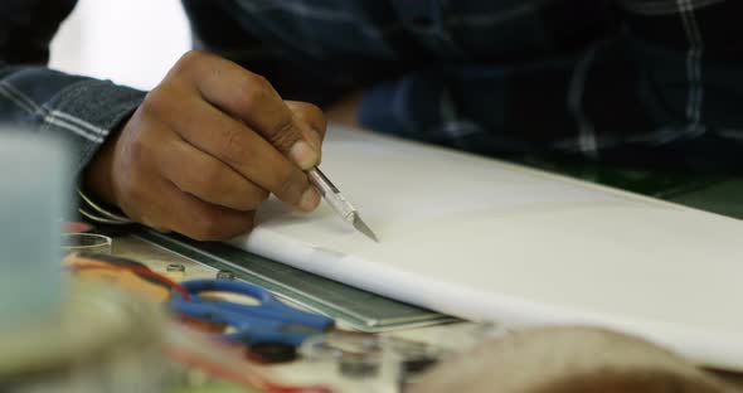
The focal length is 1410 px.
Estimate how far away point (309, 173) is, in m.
1.142
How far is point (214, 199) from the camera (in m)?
1.129
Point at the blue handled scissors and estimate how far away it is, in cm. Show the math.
Position in the image: (248, 315)
Edges: (173, 295), (329, 329)
Size in the image = sqrt((329 - 173)^2 + (329 - 295)^2) = 160 px
Actual size ≈ 10.5 cm
Distance from the camera = focal length * actual size / size in the image = 1410 * 10.5 / 160 = 92.5 cm
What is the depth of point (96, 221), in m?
1.208
